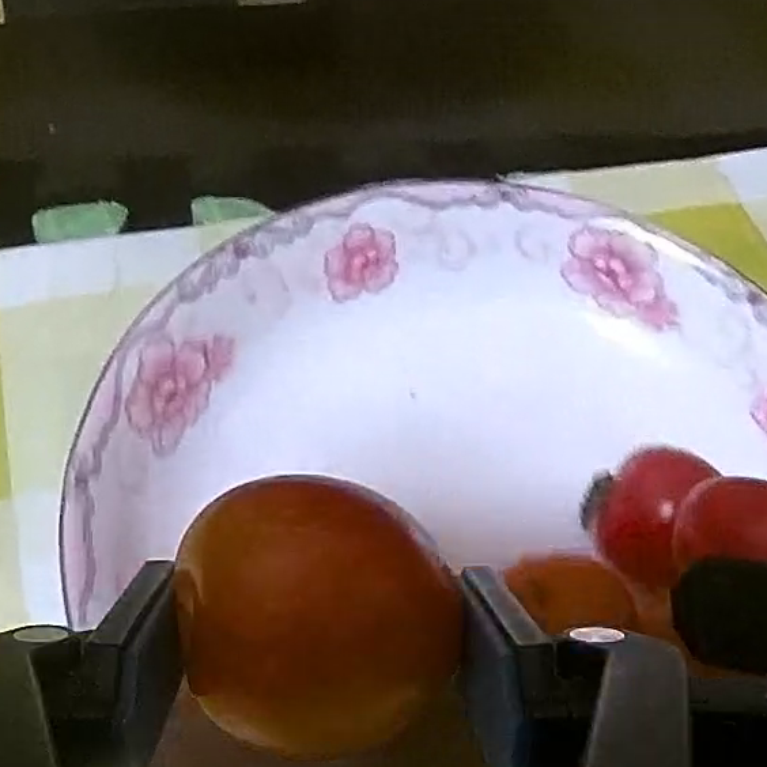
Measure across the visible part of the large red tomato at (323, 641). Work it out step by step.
Physical span ~ 3.7 cm
Endpoints: (300, 478), (339, 754)
Apparent span = sqrt((339 - 300)**2 + (754 - 478)**2) = 279 px
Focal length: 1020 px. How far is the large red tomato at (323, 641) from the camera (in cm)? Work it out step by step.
Depth = focal length * physical span / apparent span = 1020 * 3.7 / 279 = 13.5 cm
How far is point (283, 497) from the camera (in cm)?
13.5
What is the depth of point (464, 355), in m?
0.248
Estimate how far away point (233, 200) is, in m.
0.289
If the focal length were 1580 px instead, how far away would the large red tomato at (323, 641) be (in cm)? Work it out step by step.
Depth = focal length * physical span / apparent span = 1580 * 3.7 / 279 = 21.0 cm
